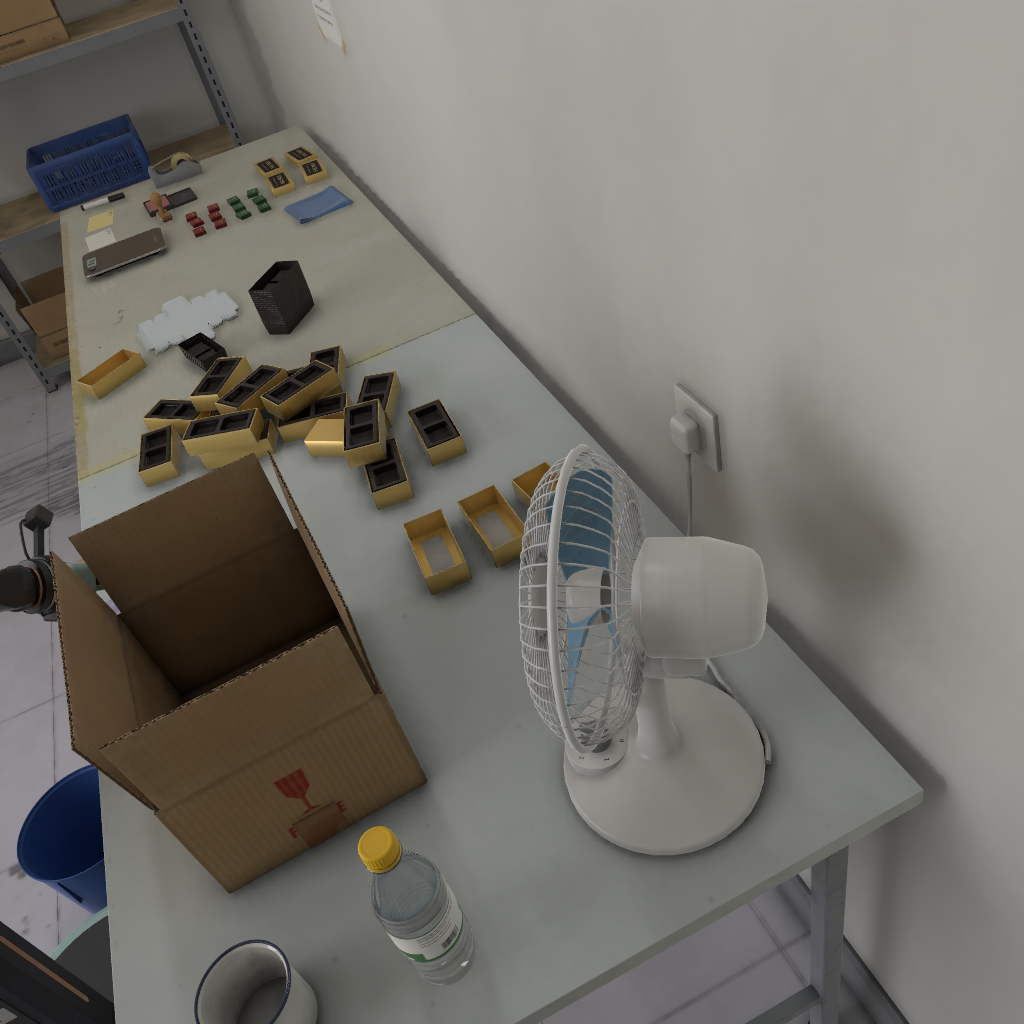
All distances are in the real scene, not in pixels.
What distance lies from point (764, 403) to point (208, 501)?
0.632m

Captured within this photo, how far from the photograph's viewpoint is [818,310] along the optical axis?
29.43 inches

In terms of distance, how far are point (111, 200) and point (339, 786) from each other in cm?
244.3

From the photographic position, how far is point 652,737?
2.943 feet

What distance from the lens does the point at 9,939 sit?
1125 mm

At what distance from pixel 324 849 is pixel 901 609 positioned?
0.640 m

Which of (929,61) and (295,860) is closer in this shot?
(929,61)

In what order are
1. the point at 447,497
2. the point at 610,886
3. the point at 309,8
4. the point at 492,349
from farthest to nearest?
1. the point at 309,8
2. the point at 492,349
3. the point at 447,497
4. the point at 610,886

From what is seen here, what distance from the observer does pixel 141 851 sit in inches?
39.97

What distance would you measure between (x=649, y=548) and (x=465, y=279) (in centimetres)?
123.2

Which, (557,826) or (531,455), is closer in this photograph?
(557,826)

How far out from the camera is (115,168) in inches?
138.82

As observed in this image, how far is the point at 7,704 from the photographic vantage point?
7.629 feet

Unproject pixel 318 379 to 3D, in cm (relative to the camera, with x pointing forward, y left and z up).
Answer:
(156.9, 33.8, 23.2)

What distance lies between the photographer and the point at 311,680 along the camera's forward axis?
2.725 feet

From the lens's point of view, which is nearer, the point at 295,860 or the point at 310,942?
the point at 310,942

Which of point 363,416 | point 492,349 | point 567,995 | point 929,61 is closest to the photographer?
point 929,61

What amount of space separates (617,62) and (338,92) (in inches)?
62.49

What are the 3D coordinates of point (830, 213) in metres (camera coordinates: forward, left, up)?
(0.679, -0.241, 0.226)

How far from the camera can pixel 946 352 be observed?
62.8 cm

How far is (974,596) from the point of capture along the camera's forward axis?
2.355 ft

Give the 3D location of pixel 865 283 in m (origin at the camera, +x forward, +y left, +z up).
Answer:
(0.677, -0.266, 0.172)

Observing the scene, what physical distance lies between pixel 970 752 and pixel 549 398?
862mm
